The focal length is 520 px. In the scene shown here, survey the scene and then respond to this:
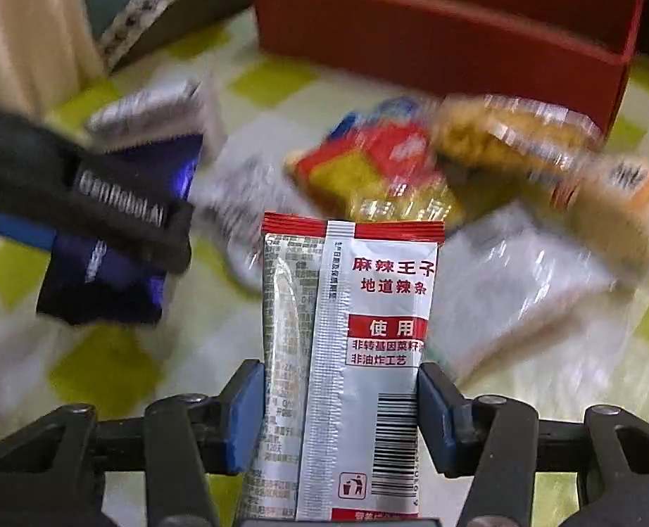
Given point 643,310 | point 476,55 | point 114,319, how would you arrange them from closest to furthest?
point 114,319
point 643,310
point 476,55

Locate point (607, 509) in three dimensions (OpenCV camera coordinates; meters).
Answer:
(0.036, 0.032, 0.056)

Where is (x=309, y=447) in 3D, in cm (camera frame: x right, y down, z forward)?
(-0.4, 4.7, 12.9)

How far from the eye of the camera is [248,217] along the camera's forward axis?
0.28 meters

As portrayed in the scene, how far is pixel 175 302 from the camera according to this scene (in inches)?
10.73

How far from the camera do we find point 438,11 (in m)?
0.30

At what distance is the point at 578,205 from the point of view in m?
0.24

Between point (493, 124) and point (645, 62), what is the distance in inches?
10.27

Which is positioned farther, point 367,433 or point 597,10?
point 597,10

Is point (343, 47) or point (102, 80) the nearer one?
point (343, 47)

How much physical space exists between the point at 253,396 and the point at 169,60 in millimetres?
376

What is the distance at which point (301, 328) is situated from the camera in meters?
0.14

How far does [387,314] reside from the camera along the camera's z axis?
134mm

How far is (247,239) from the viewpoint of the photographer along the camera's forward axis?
273 mm

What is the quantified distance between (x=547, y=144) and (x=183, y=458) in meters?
0.22

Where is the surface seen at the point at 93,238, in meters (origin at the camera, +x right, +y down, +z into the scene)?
(-0.068, -0.007, 0.144)

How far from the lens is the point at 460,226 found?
0.855ft

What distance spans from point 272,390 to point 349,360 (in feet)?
0.07

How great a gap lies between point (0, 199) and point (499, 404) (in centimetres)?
13.2

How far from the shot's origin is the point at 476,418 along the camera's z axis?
0.10 meters

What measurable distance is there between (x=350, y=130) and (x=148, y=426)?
266mm

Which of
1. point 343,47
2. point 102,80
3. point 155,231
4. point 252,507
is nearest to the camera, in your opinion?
point 252,507

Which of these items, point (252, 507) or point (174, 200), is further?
point (174, 200)
